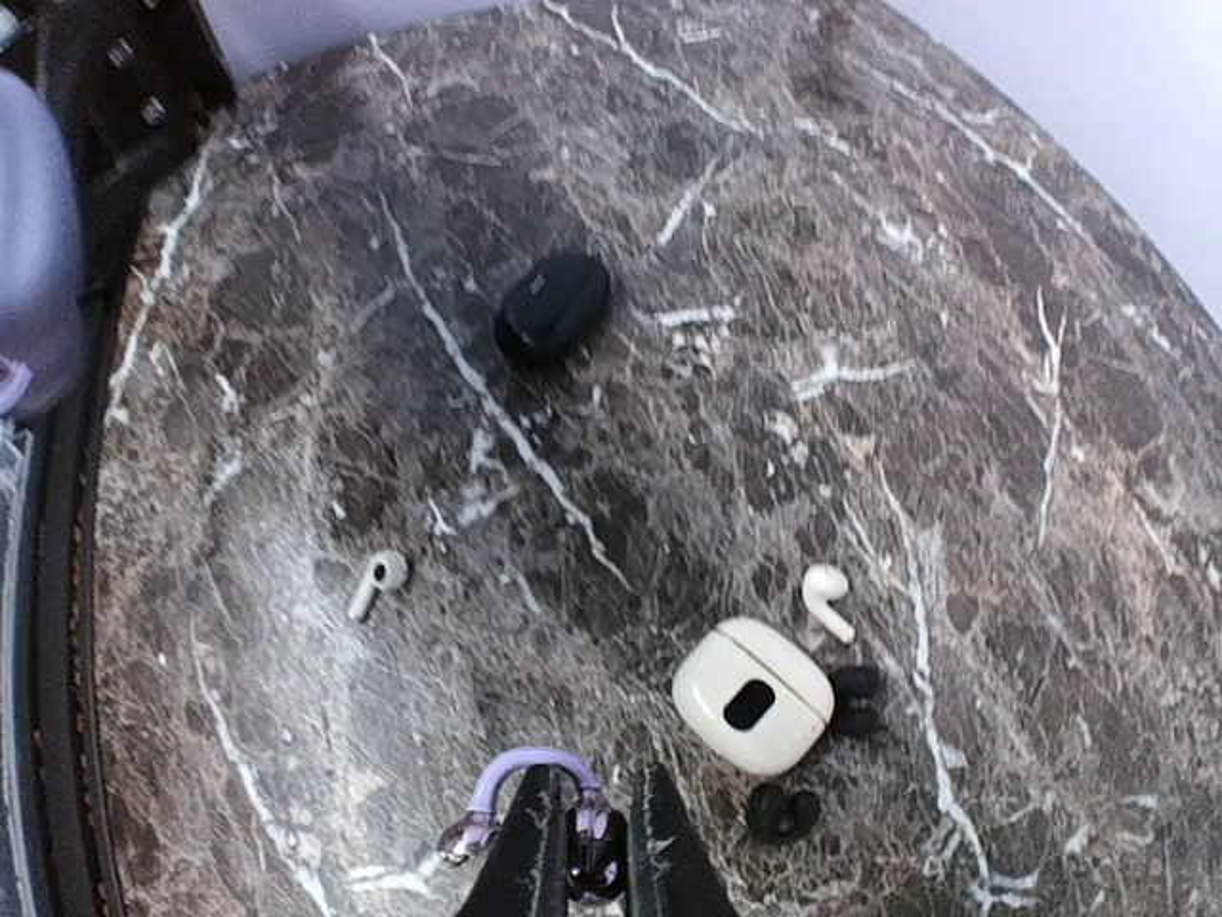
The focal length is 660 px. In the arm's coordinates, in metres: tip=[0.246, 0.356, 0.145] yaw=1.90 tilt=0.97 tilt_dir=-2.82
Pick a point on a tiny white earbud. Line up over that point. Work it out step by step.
Tiny white earbud: at (825, 583)
Where the gripper would land: (598, 801)
Gap right in the picture ≈ 0.086 m
Gap up in the picture ≈ 0.074 m
Picture right, in the arm's axes = (cos(yaw), sin(yaw)) = (cos(1.90), sin(1.90)) = (-0.323, 0.946)
Picture up, in the arm's axes = (-sin(yaw), cos(yaw)) = (-0.946, -0.323)
Move = gap right × picture right + gap up × picture up = 0.086 × (-0.323, 0.946) + 0.074 × (-0.946, -0.323) = (-0.098, 0.057) m
Target = tip + move = (0.246, 0.356) + (-0.098, 0.057) = (0.148, 0.413) m
Distance to move = √((-0.098)² + 0.057²) = 0.113 m
Lined up before moving (within 0.02 m)? 0.113 ≥ 0.02, so no
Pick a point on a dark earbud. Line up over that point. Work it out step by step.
Dark earbud: at (783, 820)
Where the gripper would land: (598, 801)
Gap right in the picture ≈ 0.064 m
Gap up in the picture ≈ -0.010 m
Picture right, in the arm's axes = (cos(yaw), sin(yaw)) = (cos(1.90), sin(1.90)) = (-0.323, 0.946)
Picture up, in the arm's axes = (-sin(yaw), cos(yaw)) = (-0.946, -0.323)
Move = gap right × picture right + gap up × picture up = 0.064 × (-0.323, 0.946) + (-0.010) × (-0.946, -0.323) = (-0.011, 0.064) m
Target = tip + move = (0.246, 0.356) + (-0.011, 0.064) = (0.235, 0.420) m
Distance to move = √((-0.011)² + 0.064²) = 0.065 m
Lined up before moving (within 0.02 m)? 0.065 ≥ 0.02, so no
